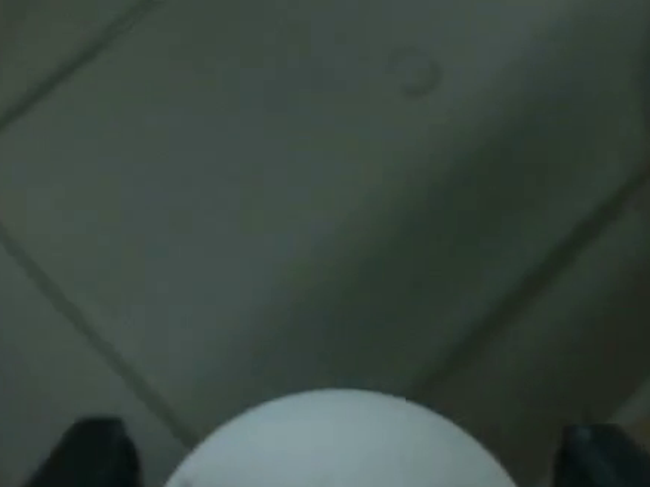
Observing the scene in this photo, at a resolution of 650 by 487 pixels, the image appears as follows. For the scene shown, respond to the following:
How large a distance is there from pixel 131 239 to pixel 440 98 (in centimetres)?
7.2

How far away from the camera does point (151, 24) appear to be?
0.942 ft

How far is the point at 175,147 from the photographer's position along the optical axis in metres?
0.280

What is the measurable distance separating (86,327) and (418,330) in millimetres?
67

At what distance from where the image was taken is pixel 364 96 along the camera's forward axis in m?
0.284

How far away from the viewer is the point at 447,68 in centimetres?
28.6

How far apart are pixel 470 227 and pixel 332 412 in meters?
0.158

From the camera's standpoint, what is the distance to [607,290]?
0.275 metres

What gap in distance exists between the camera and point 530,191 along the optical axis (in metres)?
0.280

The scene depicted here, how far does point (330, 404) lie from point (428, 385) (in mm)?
145

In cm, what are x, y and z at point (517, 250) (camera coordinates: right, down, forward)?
(4.0, 0.1, 27.6)

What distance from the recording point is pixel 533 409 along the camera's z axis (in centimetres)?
26.8

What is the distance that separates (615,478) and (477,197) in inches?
6.98

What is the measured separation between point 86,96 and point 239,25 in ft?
0.119

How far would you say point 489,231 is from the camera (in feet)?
0.910

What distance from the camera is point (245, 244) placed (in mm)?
275

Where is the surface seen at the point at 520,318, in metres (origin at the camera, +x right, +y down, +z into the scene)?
(0.040, 0.015, 0.273)

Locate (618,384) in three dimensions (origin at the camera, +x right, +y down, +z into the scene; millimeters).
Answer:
(59, 28, 270)
